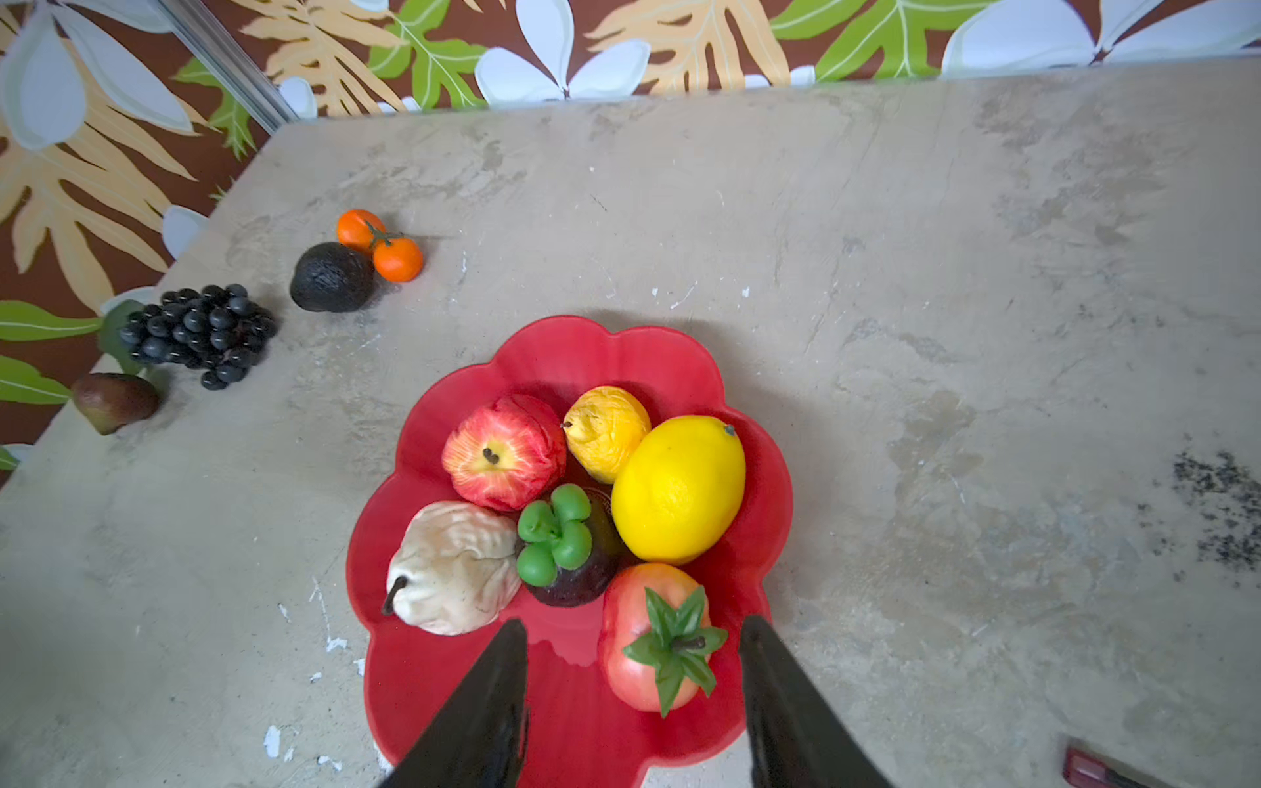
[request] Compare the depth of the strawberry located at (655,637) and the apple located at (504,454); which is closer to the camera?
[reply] The strawberry sits closer.
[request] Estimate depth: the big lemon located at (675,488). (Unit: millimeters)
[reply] Maybe 217 mm.
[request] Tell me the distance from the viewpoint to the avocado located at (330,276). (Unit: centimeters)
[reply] Its depth is about 39.0 cm.
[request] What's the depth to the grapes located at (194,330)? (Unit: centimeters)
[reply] Roughly 40.9 cm.
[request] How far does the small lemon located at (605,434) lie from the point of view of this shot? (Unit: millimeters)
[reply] Depth: 258 mm.
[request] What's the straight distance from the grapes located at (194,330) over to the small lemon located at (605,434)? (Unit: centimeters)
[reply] Approximately 42.4 cm.
